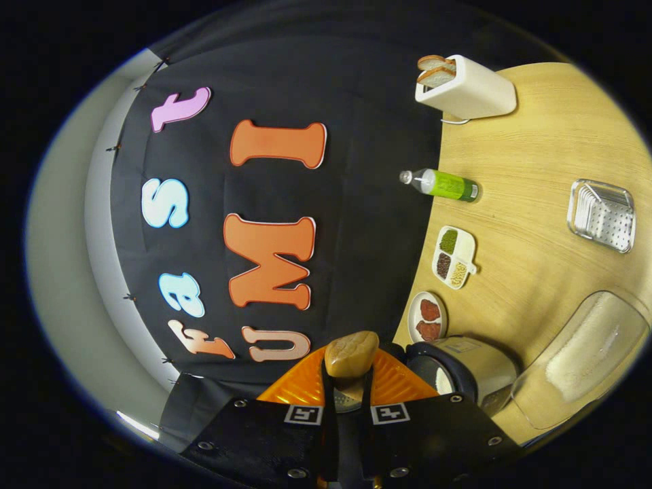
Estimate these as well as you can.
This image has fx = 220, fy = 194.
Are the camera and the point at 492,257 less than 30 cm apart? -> no
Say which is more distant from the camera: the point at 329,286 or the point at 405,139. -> the point at 329,286
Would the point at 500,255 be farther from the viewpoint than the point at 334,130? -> no
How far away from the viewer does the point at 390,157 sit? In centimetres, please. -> roughly 63.8 cm
